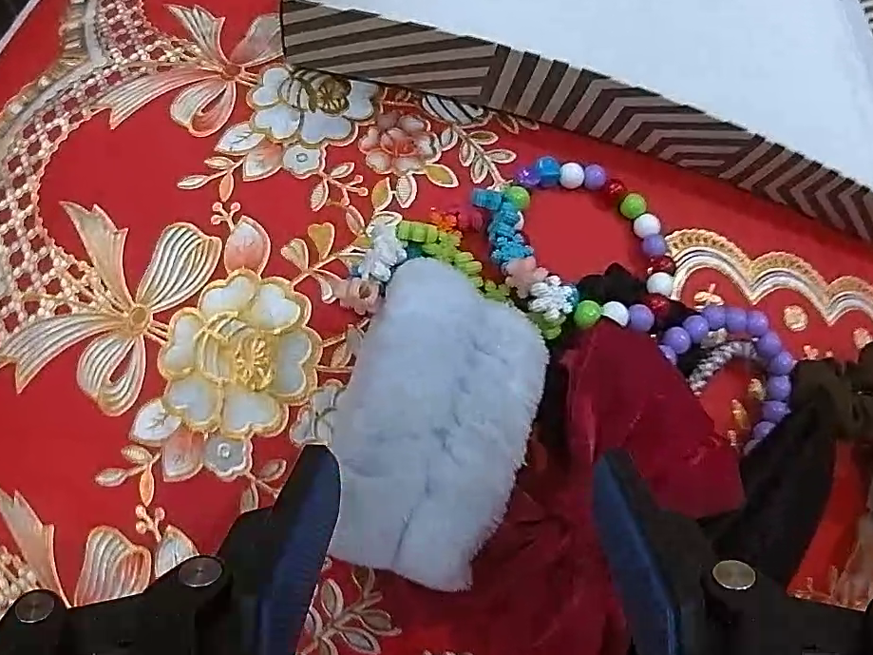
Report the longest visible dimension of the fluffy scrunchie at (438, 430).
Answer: Approx. 3.0 inches.
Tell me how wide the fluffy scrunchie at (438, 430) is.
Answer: Approx. 1.9 inches.
